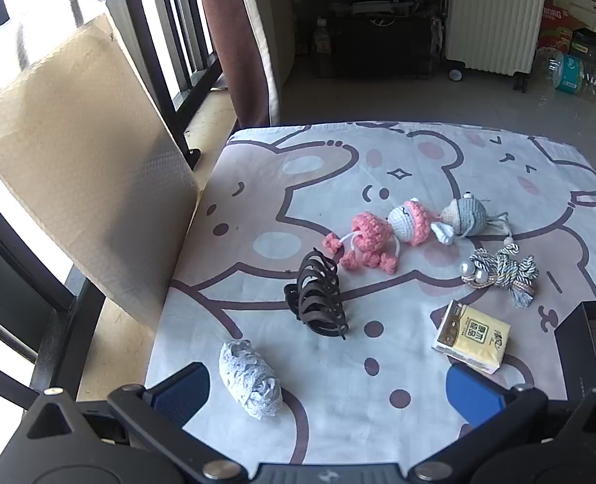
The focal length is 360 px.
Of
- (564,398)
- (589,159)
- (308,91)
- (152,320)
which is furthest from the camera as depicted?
(308,91)

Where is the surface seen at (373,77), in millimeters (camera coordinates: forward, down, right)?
(1140, -582, 251)

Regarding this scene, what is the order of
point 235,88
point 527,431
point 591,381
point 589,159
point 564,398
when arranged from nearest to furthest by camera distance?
1. point 527,431
2. point 591,381
3. point 564,398
4. point 235,88
5. point 589,159

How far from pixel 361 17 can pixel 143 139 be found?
90.0 centimetres

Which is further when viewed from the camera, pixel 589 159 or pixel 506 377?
pixel 589 159

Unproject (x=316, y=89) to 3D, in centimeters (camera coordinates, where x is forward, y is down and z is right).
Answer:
(111.9, -51.2, 5.5)

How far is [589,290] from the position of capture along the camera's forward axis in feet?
1.139

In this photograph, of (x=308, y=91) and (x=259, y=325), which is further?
(x=308, y=91)

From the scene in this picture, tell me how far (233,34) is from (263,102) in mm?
156

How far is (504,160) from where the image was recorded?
53.1 cm

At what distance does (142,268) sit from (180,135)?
1.170ft

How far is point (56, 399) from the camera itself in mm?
74

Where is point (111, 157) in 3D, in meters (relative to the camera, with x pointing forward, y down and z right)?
(0.383, -0.107, -0.226)

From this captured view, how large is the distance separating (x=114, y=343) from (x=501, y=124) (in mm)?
1115

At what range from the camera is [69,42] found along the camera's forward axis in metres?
0.316

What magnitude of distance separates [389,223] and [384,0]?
983mm

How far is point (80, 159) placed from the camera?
33.2 centimetres

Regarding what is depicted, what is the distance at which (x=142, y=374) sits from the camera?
1.382 feet

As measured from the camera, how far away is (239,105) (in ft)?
2.350

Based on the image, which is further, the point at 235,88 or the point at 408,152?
the point at 235,88

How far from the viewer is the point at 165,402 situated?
0.316 feet

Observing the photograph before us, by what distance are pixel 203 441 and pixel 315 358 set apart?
145 millimetres

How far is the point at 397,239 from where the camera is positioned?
0.414m
